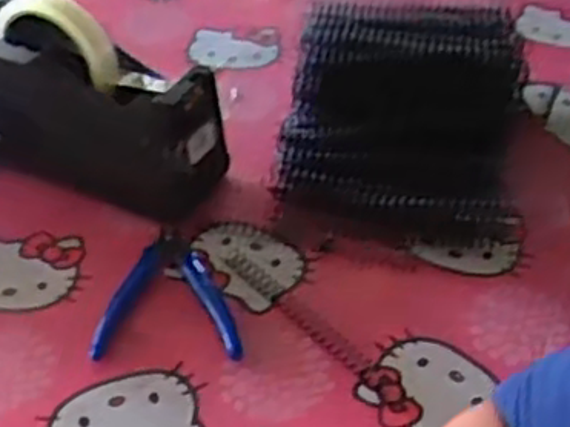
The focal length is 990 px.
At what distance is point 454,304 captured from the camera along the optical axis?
0.620 m

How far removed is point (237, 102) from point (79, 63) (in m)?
0.171

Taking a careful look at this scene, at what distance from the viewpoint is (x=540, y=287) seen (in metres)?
0.636

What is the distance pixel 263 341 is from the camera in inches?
23.04

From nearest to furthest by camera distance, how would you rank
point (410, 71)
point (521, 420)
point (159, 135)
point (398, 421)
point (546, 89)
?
point (521, 420) → point (398, 421) → point (159, 135) → point (410, 71) → point (546, 89)

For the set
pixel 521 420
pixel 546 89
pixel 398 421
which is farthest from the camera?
pixel 546 89

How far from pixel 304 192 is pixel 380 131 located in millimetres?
66

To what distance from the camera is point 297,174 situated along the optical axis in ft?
2.243

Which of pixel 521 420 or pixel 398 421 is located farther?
pixel 398 421

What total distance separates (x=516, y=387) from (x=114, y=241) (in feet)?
1.029

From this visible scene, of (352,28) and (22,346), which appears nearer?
(22,346)

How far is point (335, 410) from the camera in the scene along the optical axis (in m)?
0.551

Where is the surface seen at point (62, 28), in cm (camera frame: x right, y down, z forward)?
(-14.7, -12.2, 64.3)

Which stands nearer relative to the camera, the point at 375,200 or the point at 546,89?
the point at 375,200

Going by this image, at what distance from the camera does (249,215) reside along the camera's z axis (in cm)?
67.4

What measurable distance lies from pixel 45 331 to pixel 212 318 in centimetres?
10.1

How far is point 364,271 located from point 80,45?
23.8cm

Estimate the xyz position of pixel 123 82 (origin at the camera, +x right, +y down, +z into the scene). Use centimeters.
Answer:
(-10.7, -8.8, 65.3)

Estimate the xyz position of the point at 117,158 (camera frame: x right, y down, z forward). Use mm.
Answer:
(-113, -37, 660)

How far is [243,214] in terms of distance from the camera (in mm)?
675

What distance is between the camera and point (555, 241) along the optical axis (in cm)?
67.0

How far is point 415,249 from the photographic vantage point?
2.154 ft

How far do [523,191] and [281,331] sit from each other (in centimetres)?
21.5
